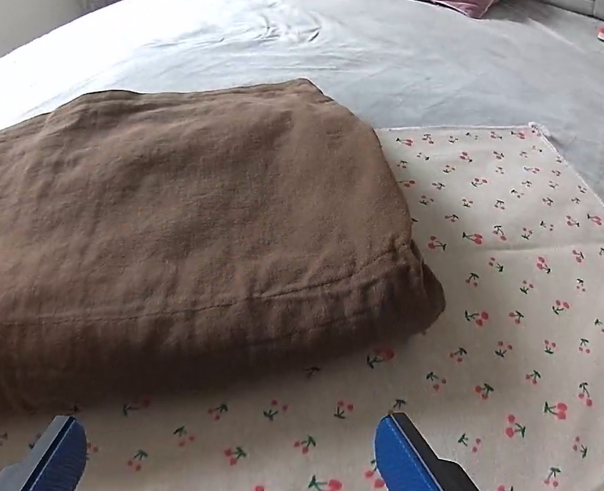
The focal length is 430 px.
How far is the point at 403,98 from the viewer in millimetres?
512

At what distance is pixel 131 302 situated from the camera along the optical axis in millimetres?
239

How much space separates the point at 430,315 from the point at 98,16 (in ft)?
4.584

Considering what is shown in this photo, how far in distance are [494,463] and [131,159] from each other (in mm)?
347

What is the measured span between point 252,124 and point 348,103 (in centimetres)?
17.5

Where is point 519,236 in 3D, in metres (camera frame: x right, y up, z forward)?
(0.185, 0.013, 0.332)

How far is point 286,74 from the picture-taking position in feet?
1.905

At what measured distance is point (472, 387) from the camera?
240 millimetres

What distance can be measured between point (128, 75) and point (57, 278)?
1.739ft

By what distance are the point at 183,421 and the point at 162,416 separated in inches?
0.53

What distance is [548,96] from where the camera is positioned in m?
0.543

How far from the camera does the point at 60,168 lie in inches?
13.40

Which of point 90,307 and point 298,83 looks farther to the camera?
point 298,83

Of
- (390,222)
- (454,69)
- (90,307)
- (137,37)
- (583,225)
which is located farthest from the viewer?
(137,37)

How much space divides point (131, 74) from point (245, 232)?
523mm

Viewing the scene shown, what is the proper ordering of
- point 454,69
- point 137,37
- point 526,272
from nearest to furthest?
point 526,272
point 454,69
point 137,37

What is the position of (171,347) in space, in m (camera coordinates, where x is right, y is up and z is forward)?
(-0.071, -0.055, 0.223)

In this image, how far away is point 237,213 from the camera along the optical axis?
0.306 m

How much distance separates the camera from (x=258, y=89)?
455mm

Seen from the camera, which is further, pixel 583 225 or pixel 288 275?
pixel 583 225

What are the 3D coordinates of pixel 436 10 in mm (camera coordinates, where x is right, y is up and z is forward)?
(333, 556, 871)

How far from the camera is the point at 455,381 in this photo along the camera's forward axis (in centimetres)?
24.4

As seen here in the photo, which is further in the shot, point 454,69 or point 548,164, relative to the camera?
point 454,69
